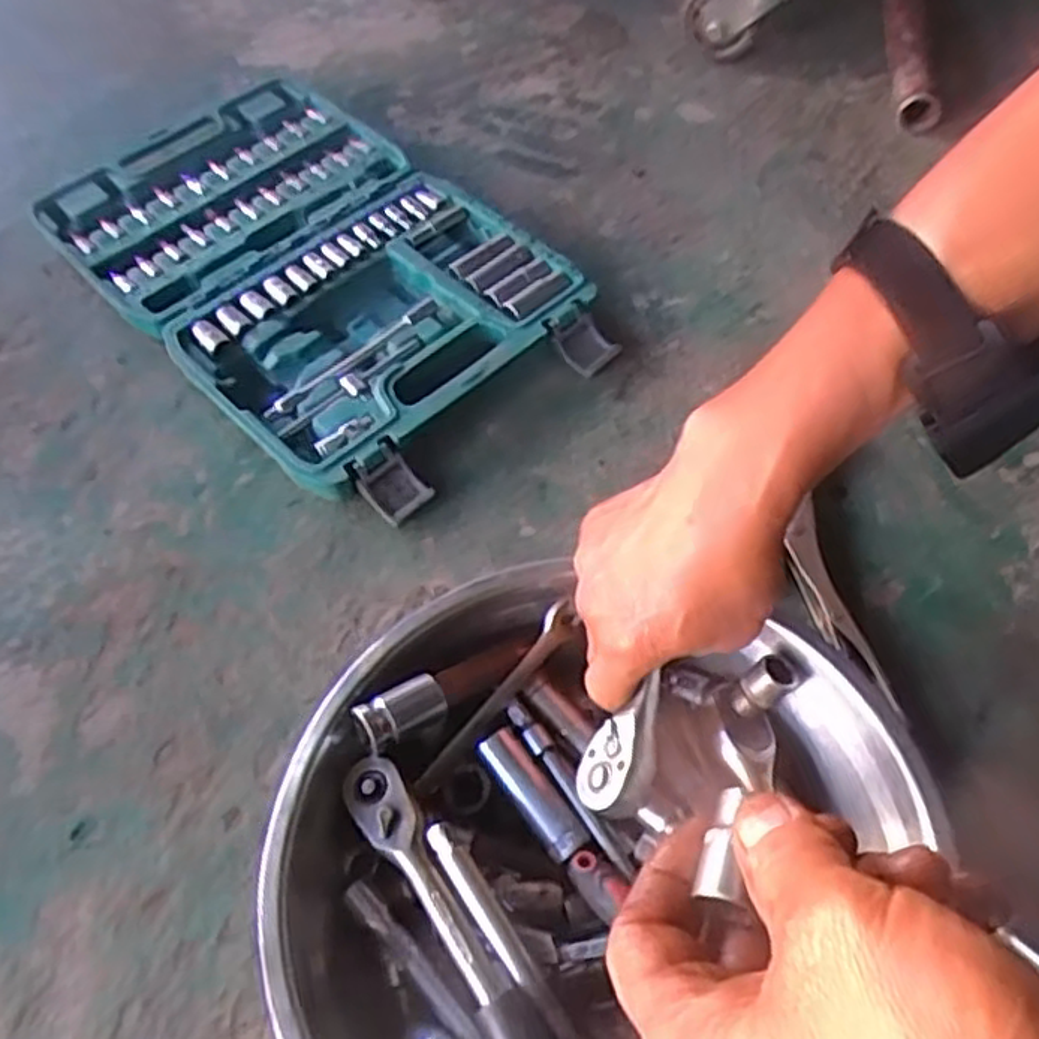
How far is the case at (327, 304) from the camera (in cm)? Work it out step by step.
Endpoints: (88, 171), (427, 503)
Real size ≈ 34.2 cm
Size in pixels = √((427 - 88)² + (503 - 171)²) = 474 px
Focal length ≈ 910 px
Depth = focal length · real size / size in pixels = 910 · 34.2 / 474 = 65.7 cm
